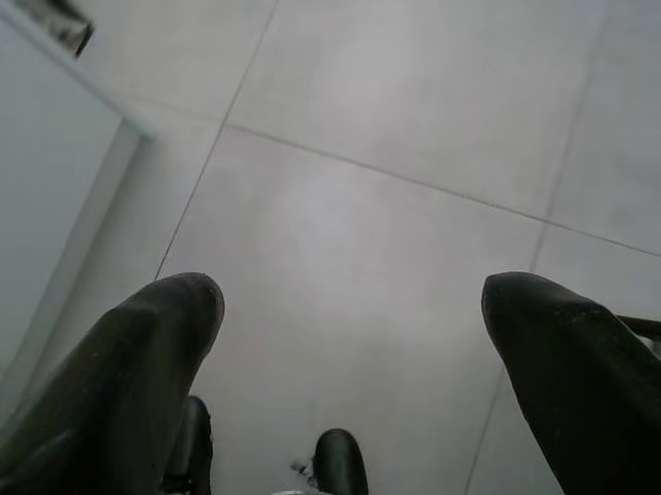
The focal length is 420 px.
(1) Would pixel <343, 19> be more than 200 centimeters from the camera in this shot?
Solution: No
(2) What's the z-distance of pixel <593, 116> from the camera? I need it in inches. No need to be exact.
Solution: 28 inches
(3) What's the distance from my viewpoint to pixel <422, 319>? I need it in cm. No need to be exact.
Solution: 64 centimeters
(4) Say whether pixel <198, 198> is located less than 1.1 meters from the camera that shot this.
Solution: Yes
